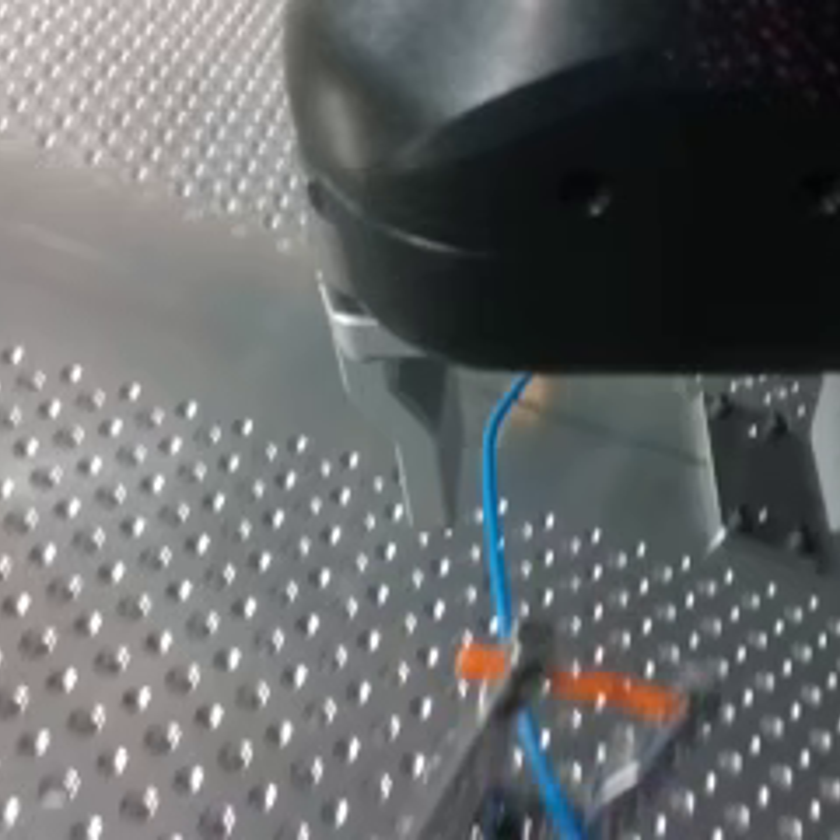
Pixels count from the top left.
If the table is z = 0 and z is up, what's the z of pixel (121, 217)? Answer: Its height is 0.0 cm.
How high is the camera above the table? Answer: It's 27.3 cm up.
